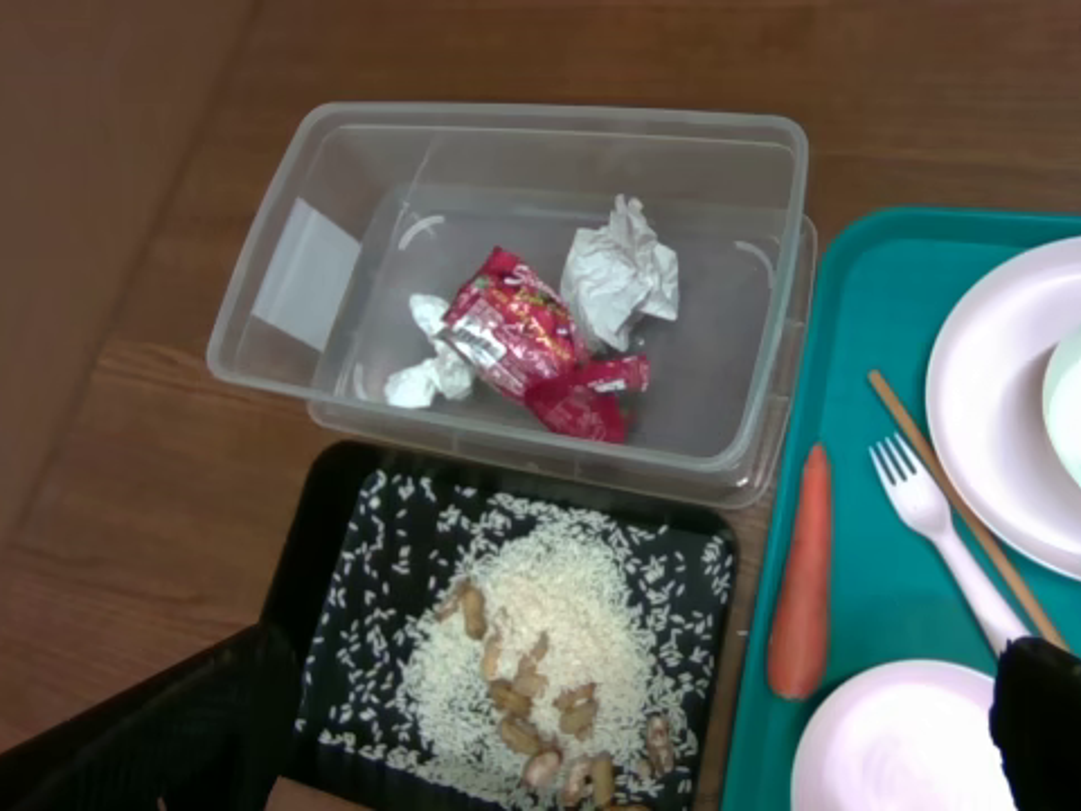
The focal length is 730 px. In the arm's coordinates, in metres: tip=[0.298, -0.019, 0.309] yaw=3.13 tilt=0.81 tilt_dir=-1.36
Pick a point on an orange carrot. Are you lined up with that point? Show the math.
Orange carrot: at (798, 640)
Where the gripper would land, going straight down: (776, 662)
Offset right in the picture ≈ 0.011 m
Offset up in the picture ≈ 0.010 m
Picture right, in the arm's axes = (cos(yaw), sin(yaw)) = (cos(3.13), sin(3.13)) = (-1.000, 0.012)
Picture up, in the arm's axes = (-sin(yaw), cos(yaw)) = (-0.012, -1.000)
Move = offset right × picture right + offset up × picture up = 0.011 × (-1.000, 0.012) + 0.010 × (-0.012, -1.000) = (-0.011, -0.010) m
Goal = tip + move = (0.298, -0.019) + (-0.011, -0.010) = (0.287, -0.029) m
Distance to move = √((-0.011)² + (-0.010)²) = 0.015 m
Lined up (within 0.02 m)? 0.015 < 0.02, so yes
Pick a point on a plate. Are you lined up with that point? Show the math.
Plate: at (1043, 291)
Where the gripper would land, going straight down: (776, 662)
Offset right in the picture ≈ 0.153 m
Offset up in the picture ≈ 0.193 m
Picture right, in the arm's axes = (cos(yaw), sin(yaw)) = (cos(3.13), sin(3.13)) = (-1.000, 0.012)
Picture up, in the arm's axes = (-sin(yaw), cos(yaw)) = (-0.012, -1.000)
Move = offset right × picture right + offset up × picture up = 0.153 × (-1.000, 0.012) + 0.193 × (-0.012, -1.000) = (-0.155, -0.191) m
Goal = tip + move = (0.298, -0.019) + (-0.155, -0.191) = (0.143, -0.210) m
Distance to move = √((-0.155)² + (-0.191)²) = 0.246 m
Lined up (within 0.02 m)? 0.246 ≥ 0.02, so no
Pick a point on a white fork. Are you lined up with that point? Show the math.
White fork: at (913, 494)
Where the gripper would land, going straight down: (776, 662)
Offset right in the picture ≈ 0.074 m
Offset up in the picture ≈ 0.085 m
Picture right, in the arm's axes = (cos(yaw), sin(yaw)) = (cos(3.13), sin(3.13)) = (-1.000, 0.012)
Picture up, in the arm's axes = (-sin(yaw), cos(yaw)) = (-0.012, -1.000)
Move = offset right × picture right + offset up × picture up = 0.074 × (-1.000, 0.012) + 0.085 × (-0.012, -1.000) = (-0.075, -0.084) m
Goal = tip + move = (0.298, -0.019) + (-0.075, -0.084) = (0.223, -0.103) m
Distance to move = √((-0.075)² + (-0.084)²) = 0.113 m
Lined up (within 0.02 m)? 0.113 ≥ 0.02, so no
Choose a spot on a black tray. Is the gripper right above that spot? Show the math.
Black tray: at (359, 778)
Where the gripper would land, going straight down: (776, 662)
Offset right in the picture ≈ -0.241 m
Offset up in the picture ≈ -0.067 m
Picture right, in the arm's axes = (cos(yaw), sin(yaw)) = (cos(3.13), sin(3.13)) = (-1.000, 0.012)
Picture up, in the arm's axes = (-sin(yaw), cos(yaw)) = (-0.012, -1.000)
Move = offset right × picture right + offset up × picture up = -0.241 × (-1.000, 0.012) + (-0.067) × (-0.012, -1.000) = (0.242, 0.064) m
Goal = tip + move = (0.298, -0.019) + (0.242, 0.064) = (0.540, 0.045) m
Distance to move = √(0.242² + 0.064²) = 0.250 m
Lined up (within 0.02 m)? 0.250 ≥ 0.02, so no
